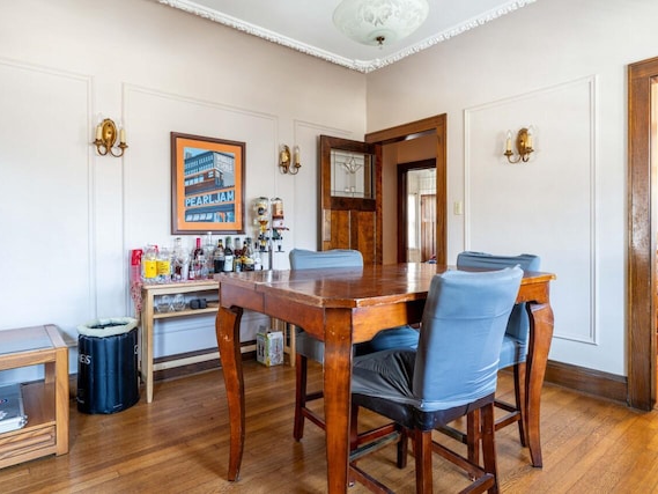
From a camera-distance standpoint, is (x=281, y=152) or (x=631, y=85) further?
(x=281, y=152)

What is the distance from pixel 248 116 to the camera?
358cm

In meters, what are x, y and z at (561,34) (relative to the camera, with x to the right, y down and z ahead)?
(1.65, -1.52, 2.94)

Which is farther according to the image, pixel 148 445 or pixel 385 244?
pixel 385 244

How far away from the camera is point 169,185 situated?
316cm

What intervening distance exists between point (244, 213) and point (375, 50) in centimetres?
202

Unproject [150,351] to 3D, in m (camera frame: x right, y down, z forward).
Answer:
(-1.14, 0.67, 2.63)

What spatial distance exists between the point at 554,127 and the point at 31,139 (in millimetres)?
3557

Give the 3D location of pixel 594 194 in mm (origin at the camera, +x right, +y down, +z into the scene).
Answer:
(1795, -351, 2791)

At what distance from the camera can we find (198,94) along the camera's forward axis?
330 cm

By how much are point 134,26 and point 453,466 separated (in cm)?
348

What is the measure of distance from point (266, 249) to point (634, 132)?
2.77 metres

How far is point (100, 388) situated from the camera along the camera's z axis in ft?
7.93

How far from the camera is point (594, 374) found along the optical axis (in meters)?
2.79

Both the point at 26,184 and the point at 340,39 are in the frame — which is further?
the point at 340,39

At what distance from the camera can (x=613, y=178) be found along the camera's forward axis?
2707 millimetres

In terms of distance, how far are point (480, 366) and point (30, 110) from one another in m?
2.99

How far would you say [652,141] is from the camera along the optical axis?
99.9 inches

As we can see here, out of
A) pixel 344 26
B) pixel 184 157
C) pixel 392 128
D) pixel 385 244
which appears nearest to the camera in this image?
pixel 344 26

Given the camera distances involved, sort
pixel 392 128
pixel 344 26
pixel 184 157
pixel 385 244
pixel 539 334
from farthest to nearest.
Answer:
1. pixel 385 244
2. pixel 392 128
3. pixel 184 157
4. pixel 344 26
5. pixel 539 334

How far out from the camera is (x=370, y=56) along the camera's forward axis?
4.08m

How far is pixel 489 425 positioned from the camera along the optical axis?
58.9 inches

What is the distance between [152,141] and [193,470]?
229 centimetres
